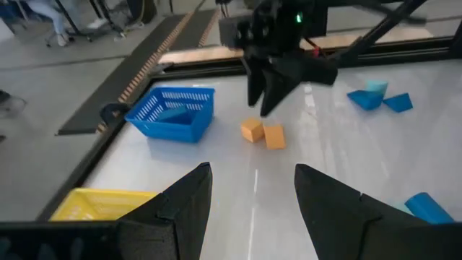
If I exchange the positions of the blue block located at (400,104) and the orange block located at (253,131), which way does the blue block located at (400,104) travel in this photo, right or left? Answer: left
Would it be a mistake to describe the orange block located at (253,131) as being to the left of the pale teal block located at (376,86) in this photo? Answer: no
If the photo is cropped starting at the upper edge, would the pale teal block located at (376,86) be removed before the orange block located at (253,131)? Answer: yes
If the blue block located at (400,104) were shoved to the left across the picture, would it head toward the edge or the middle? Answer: the middle
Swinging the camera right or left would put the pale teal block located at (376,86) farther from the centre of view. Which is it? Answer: left
